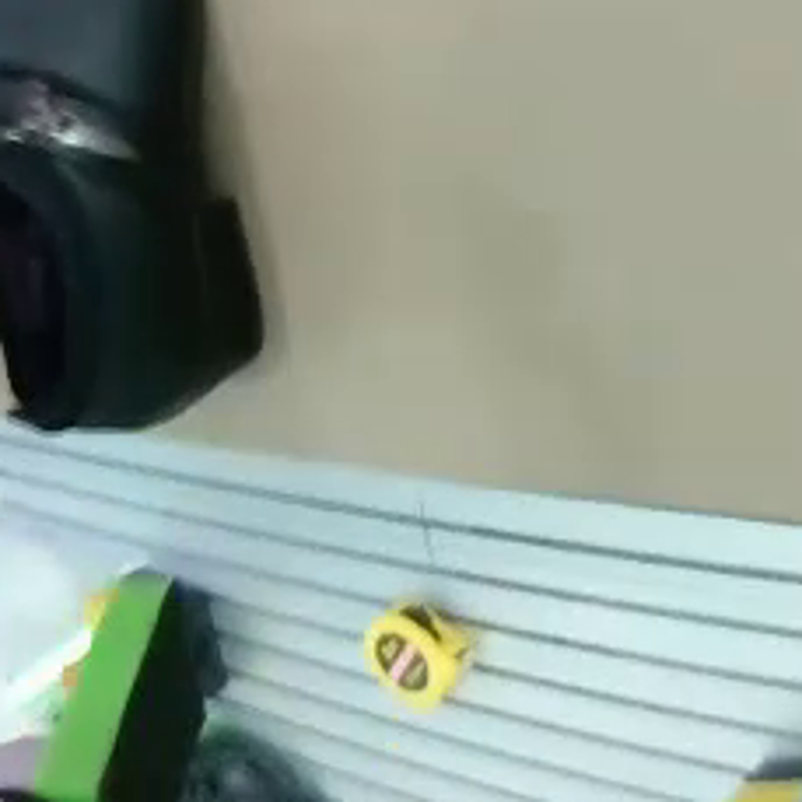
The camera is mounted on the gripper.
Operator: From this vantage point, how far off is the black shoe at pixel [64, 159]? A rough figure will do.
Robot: approx. 43 centimeters
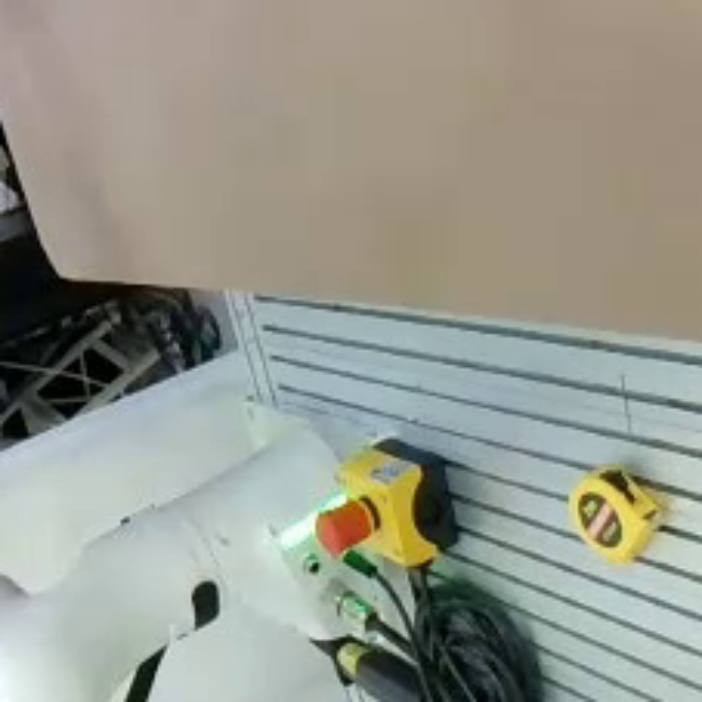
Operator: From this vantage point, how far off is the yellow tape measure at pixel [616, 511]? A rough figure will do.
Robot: approx. 71 centimeters
